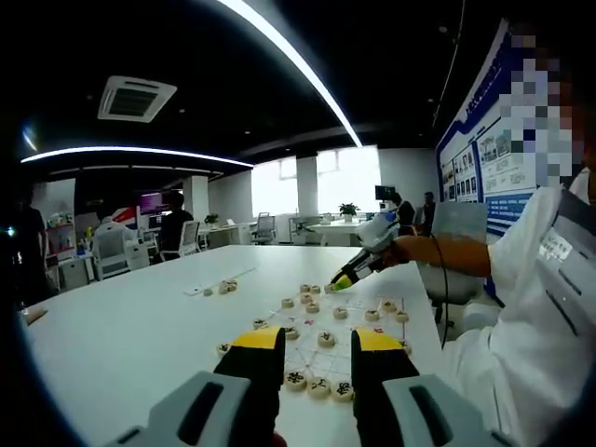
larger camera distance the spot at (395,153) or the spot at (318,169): The spot at (318,169).
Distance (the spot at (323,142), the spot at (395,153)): 1.80 metres.
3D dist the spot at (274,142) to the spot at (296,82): 2.23 metres.
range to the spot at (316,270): 0.67 metres.
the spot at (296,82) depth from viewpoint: 2.14 metres.
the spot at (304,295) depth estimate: 0.45 metres.
